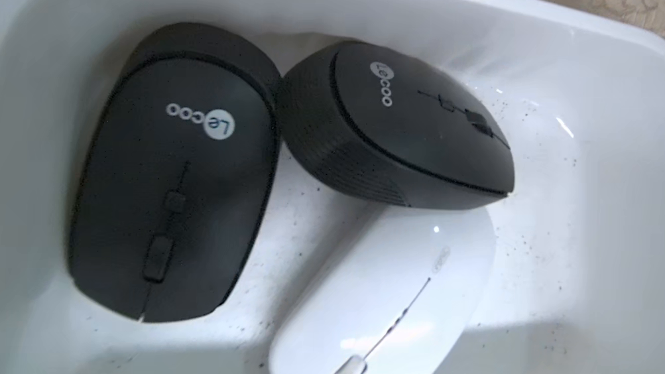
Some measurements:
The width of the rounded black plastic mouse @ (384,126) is 0.055 m.
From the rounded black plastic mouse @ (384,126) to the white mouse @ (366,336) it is 0.071 m.
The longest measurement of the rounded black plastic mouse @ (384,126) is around 0.091 m.
